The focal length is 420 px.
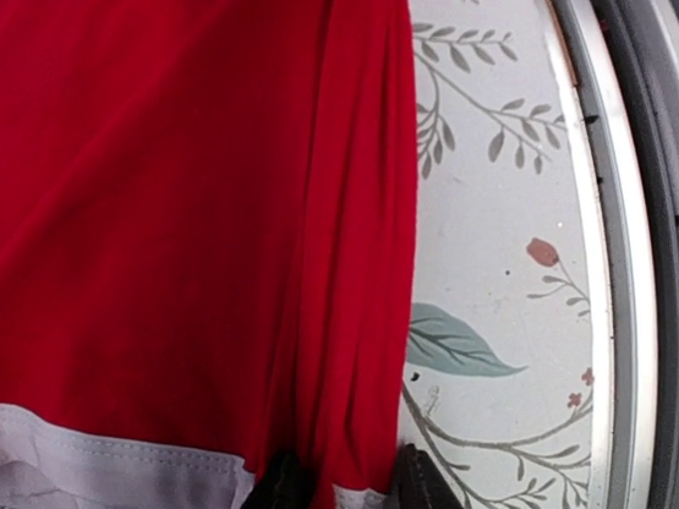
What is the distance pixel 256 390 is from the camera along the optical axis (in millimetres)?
94

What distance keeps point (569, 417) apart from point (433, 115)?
0.275ft

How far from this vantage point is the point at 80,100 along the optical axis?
0.340 feet

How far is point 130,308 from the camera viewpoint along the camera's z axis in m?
0.098

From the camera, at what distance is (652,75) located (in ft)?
0.322

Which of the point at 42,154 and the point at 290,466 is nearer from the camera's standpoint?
the point at 290,466

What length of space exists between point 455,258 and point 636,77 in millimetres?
93

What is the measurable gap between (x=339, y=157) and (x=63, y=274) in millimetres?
82

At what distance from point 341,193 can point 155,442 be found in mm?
80

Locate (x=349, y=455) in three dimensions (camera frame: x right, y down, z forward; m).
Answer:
(0.002, 0.046, 0.087)

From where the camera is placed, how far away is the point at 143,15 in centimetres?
10.3

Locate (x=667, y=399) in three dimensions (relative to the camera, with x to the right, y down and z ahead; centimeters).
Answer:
(10.0, 4.4, 9.5)

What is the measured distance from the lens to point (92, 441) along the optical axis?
0.096 m

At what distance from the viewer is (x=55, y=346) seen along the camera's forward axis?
9.8 centimetres

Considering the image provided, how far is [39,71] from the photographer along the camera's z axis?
0.348 feet

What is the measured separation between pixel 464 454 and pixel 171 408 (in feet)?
0.245

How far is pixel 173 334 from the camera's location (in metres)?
0.097

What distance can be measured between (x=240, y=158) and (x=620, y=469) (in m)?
0.138

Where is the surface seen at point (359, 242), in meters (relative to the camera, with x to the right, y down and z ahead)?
(0.004, -0.003, 0.091)
